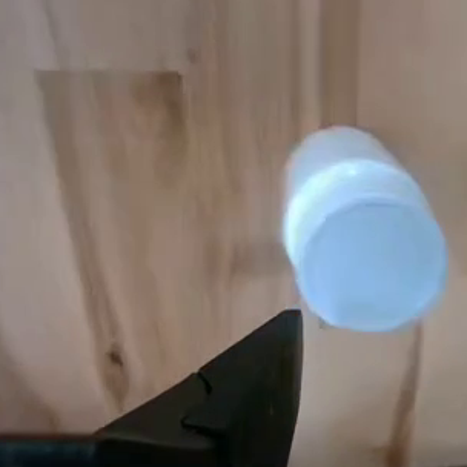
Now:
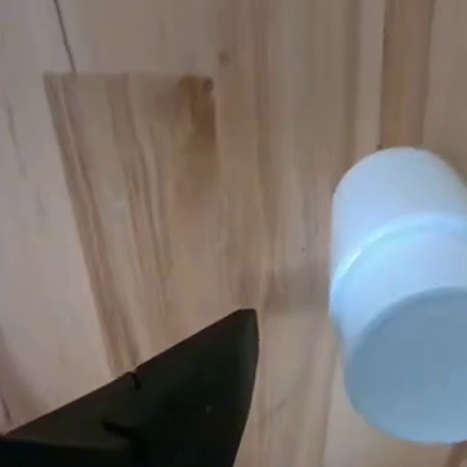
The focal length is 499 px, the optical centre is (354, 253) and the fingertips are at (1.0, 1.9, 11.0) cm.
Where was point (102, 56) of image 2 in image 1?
[87, 53]
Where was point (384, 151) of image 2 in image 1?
[325, 129]
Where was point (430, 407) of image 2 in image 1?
[368, 305]
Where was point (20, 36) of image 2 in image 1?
[16, 39]
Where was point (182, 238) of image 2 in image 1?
[158, 215]
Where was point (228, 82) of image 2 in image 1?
[195, 76]
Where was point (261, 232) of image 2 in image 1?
[225, 204]
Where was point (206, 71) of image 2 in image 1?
[177, 67]
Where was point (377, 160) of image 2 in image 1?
[320, 137]
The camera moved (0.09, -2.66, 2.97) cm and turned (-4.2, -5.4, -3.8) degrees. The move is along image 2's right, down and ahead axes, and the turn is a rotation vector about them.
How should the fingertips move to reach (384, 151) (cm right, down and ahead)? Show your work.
In image 1: (325, 129)
Lens distortion: small
Corrected for the turn = (325, 129) rotated by (4.2, 5.4, 3.8) degrees = (382, 89)
Disparity in y = 89 - 151 = -62 px
Pixels from centre = 89 - 253 = -164 px
Depth = (focal length · move down - pixels from centre · move ahead) / disparity = (499 · (-2.66) - (-164) · 2.97) / (-62) = (-1327.34 - (-487.08)) / (-62) = -840.26 / (-62) = 13.6 cm
Right of the camera = (x - centre x) · depth / focal length = (384 - 354) · 13.6 / 499 = 0.8 cm
Down from the camera = (y - centre y) · depth / focal length = (151 - 253) · 13.6 / 499 = -2.8 cm
From the fingertips = (right, down, depth) - fingertips = (0.8, -2.8, 13.6) - (1.0, 1.9, 11.0) = (-0.2, -4.7, 2.6) cm
Would the fingertips close on that exact spot? no
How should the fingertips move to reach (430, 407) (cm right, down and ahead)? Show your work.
In image 1: (368, 305)
Lens distortion: small
Corrected for the turn = (368, 305) rotated by (4.2, 5.4, 3.8) degrees = (413, 271)
Disparity in y = 271 - 407 = -136 px
Pixels from centre = 271 - 253 = 18 px
Depth = (focal length · move down - pixels from centre · move ahead) / disparity = (499 · (-2.66) - 18 · 2.97) / (-136) = (-1327.34 - 53.46) / (-136) = -1380.8 / (-136) = 10.2 cm
Right of the camera = (x - centre x) · depth / focal length = (430 - 354) · 10.2 / 499 = 1.6 cm
Down from the camera = (y - centre y) · depth / focal length = (407 - 253) · 10.2 / 499 = 3.1 cm
From the fingertips = (right, down, depth) - fingertips = (1.6, 3.1, 10.2) - (1.0, 1.9, 11.0) = (0.6, 1.2, -0.8) cm
Would the fingertips close on that exact spot? yes
